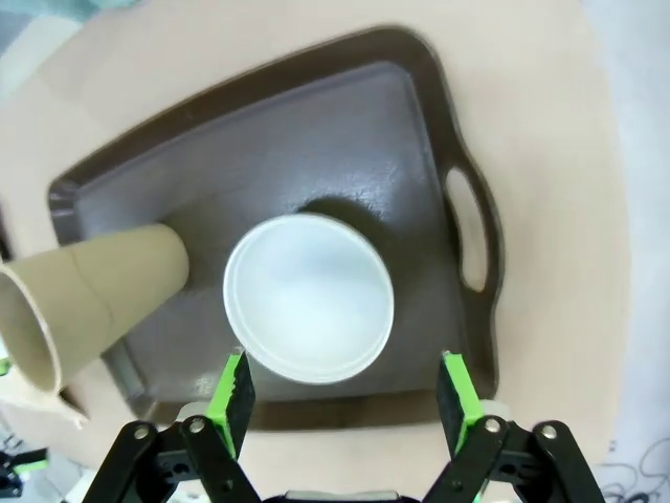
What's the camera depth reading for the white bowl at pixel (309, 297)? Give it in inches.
~11 inches.

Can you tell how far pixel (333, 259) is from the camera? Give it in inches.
~11 inches.

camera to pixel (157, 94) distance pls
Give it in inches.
~11 inches.

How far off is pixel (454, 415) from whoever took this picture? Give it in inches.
~4 inches.

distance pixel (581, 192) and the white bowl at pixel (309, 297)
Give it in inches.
~9 inches.

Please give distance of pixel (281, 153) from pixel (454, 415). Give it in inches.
~9 inches.

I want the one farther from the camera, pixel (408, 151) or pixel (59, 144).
Pixel (59, 144).

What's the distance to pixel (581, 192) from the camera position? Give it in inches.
~9 inches.

